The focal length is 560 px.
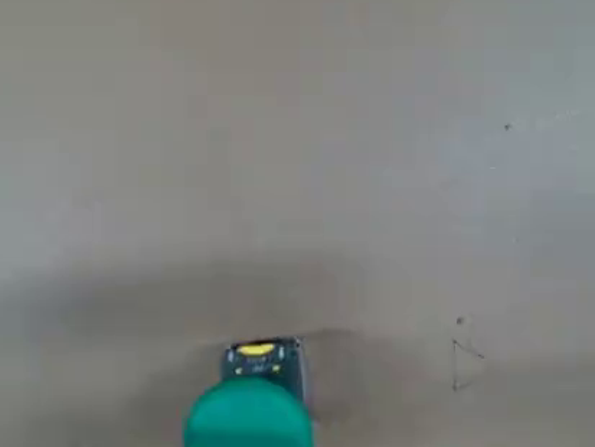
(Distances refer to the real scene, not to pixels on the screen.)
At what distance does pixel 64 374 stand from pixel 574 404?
0.708ft

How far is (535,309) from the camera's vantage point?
227mm

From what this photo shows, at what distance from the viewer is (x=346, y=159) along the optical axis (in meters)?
0.231

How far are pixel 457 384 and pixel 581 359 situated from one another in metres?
0.052

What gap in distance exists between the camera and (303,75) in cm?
23.2

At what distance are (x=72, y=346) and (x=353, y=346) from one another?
11.9 centimetres

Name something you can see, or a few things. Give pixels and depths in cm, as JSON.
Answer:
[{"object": "green button", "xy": [248, 439], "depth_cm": 16.1}]

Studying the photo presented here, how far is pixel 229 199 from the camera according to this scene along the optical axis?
23.3cm

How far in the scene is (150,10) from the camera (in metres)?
0.234

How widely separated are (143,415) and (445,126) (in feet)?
0.576

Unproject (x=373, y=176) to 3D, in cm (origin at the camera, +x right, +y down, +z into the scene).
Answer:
(3.1, -1.9, 23.0)

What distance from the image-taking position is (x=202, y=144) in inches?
9.18

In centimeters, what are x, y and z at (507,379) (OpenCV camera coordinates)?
(8.8, 6.5, 22.7)

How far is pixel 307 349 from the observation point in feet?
0.758

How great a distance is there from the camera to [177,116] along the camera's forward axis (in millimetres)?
234
